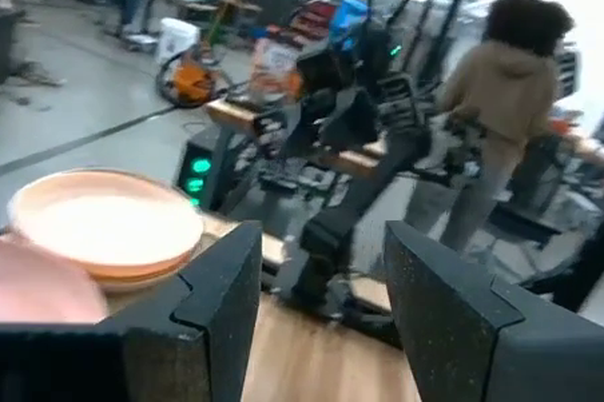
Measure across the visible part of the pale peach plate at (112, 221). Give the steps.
Real size ≈ 19.5 cm
Edges: (11, 224), (202, 224)
Apparent size = 202 - 11 = 191 px
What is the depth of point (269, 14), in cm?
500.3
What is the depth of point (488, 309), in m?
0.06
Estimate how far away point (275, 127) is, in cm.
47.4
